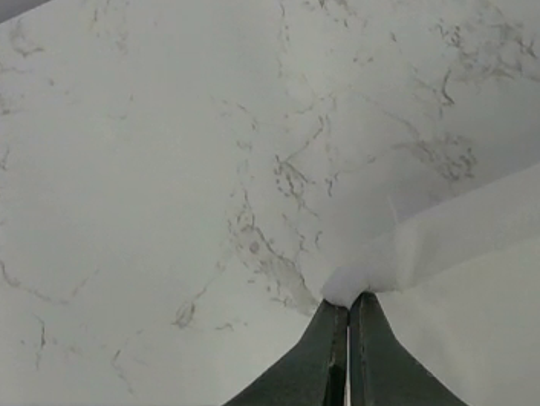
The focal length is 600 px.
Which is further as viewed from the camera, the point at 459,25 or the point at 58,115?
the point at 58,115

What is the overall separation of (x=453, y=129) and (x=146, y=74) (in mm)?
138

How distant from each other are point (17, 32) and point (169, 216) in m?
0.118

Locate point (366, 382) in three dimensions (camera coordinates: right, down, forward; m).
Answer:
(0.014, 0.027, 0.088)

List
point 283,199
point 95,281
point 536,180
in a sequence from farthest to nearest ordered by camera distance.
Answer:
point 95,281 → point 283,199 → point 536,180

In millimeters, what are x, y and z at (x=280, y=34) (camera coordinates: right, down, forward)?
(5, -71, 260)

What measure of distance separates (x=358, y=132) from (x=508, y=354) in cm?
10.8

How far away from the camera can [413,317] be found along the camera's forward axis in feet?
0.796

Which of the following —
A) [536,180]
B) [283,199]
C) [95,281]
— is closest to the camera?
[536,180]

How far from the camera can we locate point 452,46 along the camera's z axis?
0.772 feet

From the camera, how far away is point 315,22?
0.255m

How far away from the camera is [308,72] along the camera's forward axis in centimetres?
25.5

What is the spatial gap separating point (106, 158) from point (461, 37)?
0.535 ft

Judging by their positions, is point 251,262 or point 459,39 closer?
point 459,39

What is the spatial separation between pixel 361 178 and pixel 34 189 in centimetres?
15.4

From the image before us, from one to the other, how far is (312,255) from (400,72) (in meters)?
0.082

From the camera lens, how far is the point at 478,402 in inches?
8.94

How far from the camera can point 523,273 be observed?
230 mm

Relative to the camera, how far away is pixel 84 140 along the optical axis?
0.942ft

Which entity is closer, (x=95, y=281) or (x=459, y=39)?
(x=459, y=39)

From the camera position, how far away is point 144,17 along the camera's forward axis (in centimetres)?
28.3

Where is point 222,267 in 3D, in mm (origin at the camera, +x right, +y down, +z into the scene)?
(-20, 27, 260)

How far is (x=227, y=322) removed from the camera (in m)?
0.257
